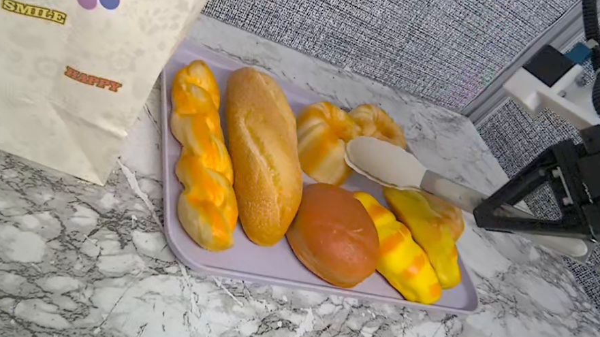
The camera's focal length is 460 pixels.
**Any idea how wide the round brown bun is?
(1) 3.2 inches
(2) 4.6 inches**
(1) 3.2 inches

**Depth to the round brown bun, please.
(1) 7.9 inches
(2) 11.1 inches
(3) 5.7 inches
(4) 15.6 inches**
(4) 15.6 inches

**Tell me the distance between the camera and the lilac tray.
(1) 8.4 inches
(2) 4.7 inches
(3) 2.6 inches
(4) 15.1 inches**
(4) 15.1 inches

